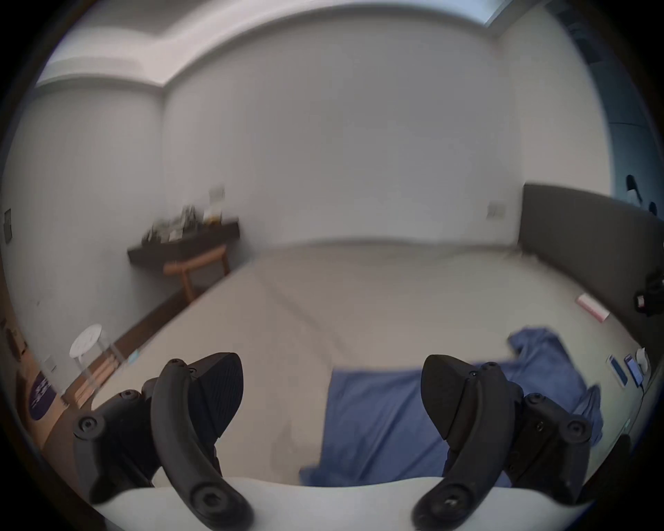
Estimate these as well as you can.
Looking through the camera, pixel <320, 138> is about 1139 millimetres away.
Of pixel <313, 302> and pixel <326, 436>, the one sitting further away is pixel <313, 302>.
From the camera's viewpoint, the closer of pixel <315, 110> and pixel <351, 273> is pixel <351, 273>.
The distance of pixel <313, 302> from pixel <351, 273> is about 281 millimetres.
